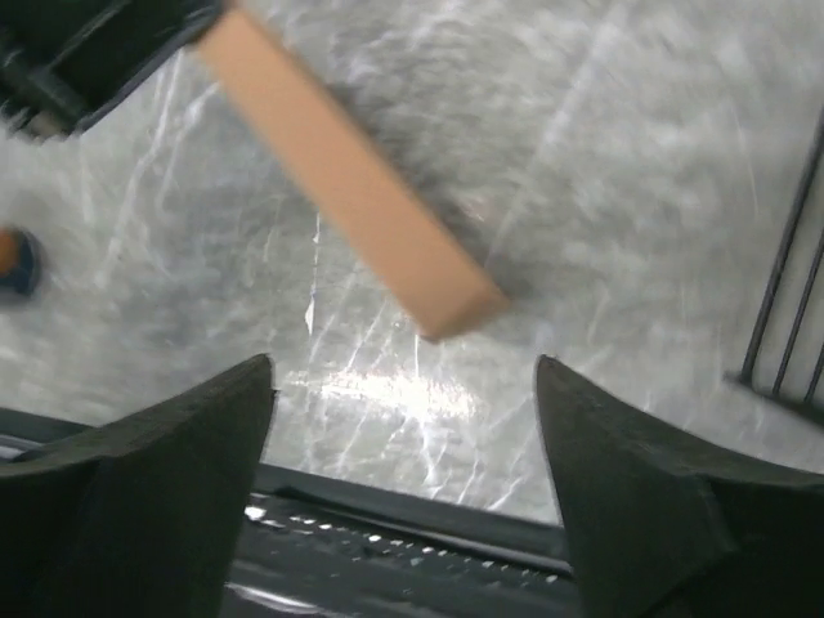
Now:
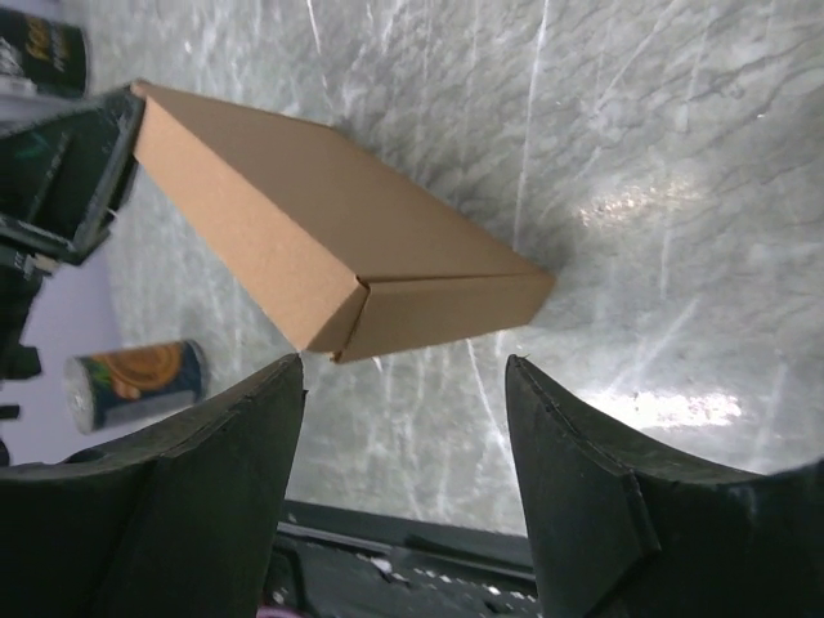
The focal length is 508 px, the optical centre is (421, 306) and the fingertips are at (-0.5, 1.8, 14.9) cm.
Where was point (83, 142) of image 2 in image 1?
[139, 19]
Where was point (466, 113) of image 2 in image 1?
[476, 143]
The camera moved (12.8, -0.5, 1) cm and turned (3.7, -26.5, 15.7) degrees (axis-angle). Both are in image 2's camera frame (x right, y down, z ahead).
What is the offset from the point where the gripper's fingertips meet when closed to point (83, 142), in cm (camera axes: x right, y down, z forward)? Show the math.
In image 1: (139, 19)
Lens distortion: small
With the camera's turn undone = (139, 19) rotated by (-3.7, 26.5, -15.7) degrees = (350, 141)
Shift in x = 350 - 83 = 267 px
Pixels from centre = 350 - 421 = -71 px
Depth = (focal length × move right - pixels from centre × move ahead) / shift = (508 × 12.8 - (-71) × 1) / 267 = (6502.4 - (-71)) / 267 = 6573.4 / 267 = 24.6 cm
Right of the camera ≈ -16.6 cm
Down from the camera ≈ -8.0 cm
From the fingertips = (right, down, depth) - fingertips = (-16.6, -8.0, 24.6) - (-0.5, 1.8, 14.9) = (-16.1, -9.8, 9.7) cm
Between the fingers? no
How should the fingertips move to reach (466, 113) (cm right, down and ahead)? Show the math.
In image 1: (476, 143)
Lens distortion: small
With the camera's turn undone = (476, 143) rotated by (-3.7, 26.5, -15.7) degrees = (686, 112)
Shift in x = 686 - 466 = 220 px
Pixels from centre = 686 - 421 = 265 px
Depth = (focal length × move right - pixels from centre × move ahead) / shift = (508 × 12.8 - 265 × 1) / 220 = (6502.4 - 265) / 220 = 6237.4 / 220 = 28.4 cm
Right of the camera = (x - centre x) × depth / focal length = (466 - 421) × 28.4 / 508 = 2.5 cm
Down from the camera = (y - centre y) × depth / focal length = (113 - 306) × 28.4 / 508 = -10.8 cm
From the fingertips = (right, down, depth) - fingertips = (2.5, -10.8, 28.4) - (-0.5, 1.8, 14.9) = (3.0, -12.6, 13.5) cm
Between the fingers? no
